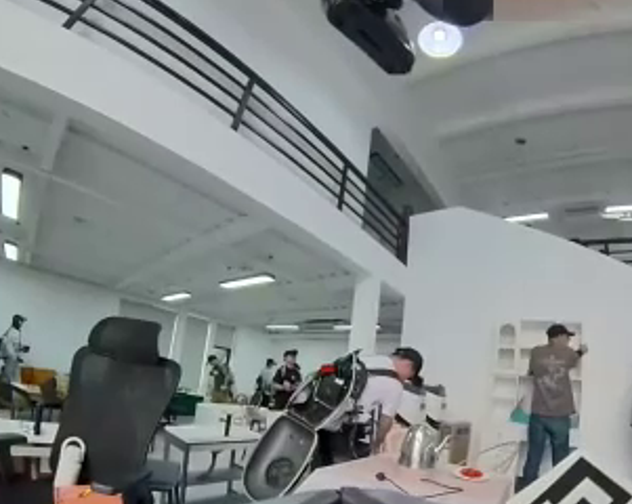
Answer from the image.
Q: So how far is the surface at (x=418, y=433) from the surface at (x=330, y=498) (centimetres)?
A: Looks like 120.7 cm.
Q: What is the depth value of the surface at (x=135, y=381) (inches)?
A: That's 46.3 in.
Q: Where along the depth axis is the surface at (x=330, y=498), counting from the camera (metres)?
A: Depth: 0.080 m.
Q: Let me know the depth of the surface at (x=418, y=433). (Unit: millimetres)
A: 1044 mm, roughly.
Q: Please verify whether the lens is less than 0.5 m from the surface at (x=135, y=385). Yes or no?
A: No.
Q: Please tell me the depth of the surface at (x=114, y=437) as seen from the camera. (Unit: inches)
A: The surface at (x=114, y=437) sits about 39.9 in away.
